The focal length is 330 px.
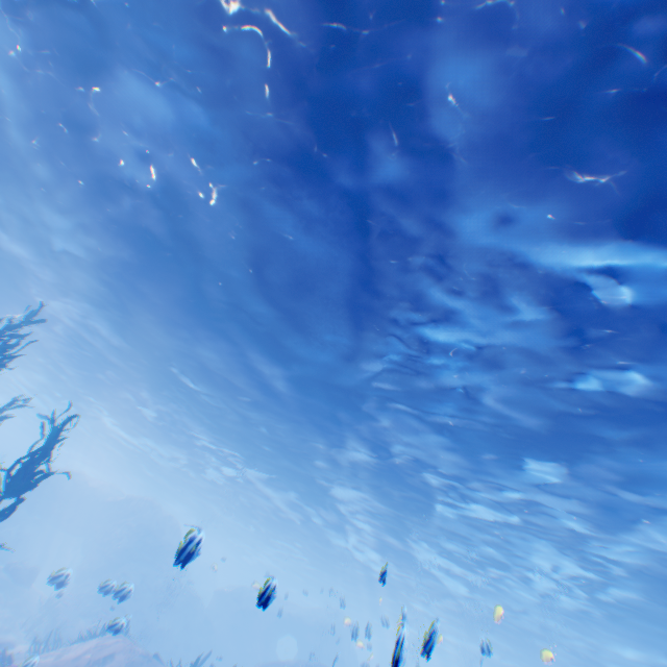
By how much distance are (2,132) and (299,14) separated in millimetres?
10786

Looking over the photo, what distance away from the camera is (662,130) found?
16.4 feet

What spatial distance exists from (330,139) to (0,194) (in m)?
13.8

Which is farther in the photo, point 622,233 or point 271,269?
point 271,269

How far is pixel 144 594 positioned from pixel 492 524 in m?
27.4

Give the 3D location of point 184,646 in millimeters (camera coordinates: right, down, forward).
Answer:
(-11822, 24929, 26547)

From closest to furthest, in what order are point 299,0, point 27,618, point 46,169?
point 299,0
point 46,169
point 27,618

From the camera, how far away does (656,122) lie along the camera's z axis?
4.97 m

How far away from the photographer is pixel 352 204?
762 centimetres

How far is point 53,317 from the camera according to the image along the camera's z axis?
60.8 ft

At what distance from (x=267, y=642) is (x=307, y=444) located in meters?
29.9

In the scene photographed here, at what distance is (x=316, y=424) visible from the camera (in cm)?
1531

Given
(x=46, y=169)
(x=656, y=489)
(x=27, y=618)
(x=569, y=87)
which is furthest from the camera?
(x=27, y=618)

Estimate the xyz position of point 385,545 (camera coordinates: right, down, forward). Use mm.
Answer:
(3609, 14835, 23328)

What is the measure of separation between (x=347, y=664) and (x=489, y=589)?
2305 centimetres

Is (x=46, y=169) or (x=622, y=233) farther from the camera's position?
(x=46, y=169)

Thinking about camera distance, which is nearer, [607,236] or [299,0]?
[299,0]

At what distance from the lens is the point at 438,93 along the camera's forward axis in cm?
571

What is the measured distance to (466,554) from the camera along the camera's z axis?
18891 mm

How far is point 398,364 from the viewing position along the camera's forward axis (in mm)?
10555

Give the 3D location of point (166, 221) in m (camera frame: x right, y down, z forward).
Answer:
(-5.13, -3.44, 10.23)

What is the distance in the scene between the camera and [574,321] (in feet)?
24.5

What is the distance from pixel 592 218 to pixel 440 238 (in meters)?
2.69
